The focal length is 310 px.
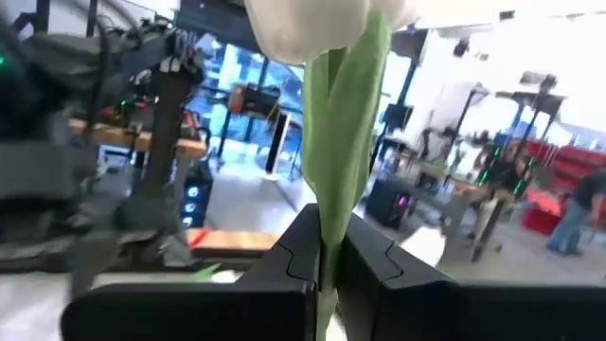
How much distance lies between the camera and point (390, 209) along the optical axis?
3428 millimetres

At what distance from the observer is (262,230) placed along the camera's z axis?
261.9cm

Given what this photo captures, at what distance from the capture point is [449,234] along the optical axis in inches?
121.65

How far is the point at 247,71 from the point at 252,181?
1484 millimetres

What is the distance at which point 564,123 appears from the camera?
362.7 centimetres

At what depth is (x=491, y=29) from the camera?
389.2cm

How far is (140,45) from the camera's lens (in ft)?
1.182

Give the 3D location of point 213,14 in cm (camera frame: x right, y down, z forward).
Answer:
(-111.3, -194.0, 387.3)

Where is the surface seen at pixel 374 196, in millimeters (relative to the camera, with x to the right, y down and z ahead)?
(875, 348, 3658)

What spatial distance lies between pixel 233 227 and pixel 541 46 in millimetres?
3949

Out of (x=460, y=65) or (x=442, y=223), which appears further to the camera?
(x=460, y=65)

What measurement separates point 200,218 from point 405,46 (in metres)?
3.994

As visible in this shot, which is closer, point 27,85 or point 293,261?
point 293,261

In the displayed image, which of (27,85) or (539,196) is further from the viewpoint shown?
(539,196)

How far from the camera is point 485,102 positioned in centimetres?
380.9

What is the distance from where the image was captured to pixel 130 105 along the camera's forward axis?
1.484 meters

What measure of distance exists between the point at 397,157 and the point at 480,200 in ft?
3.486
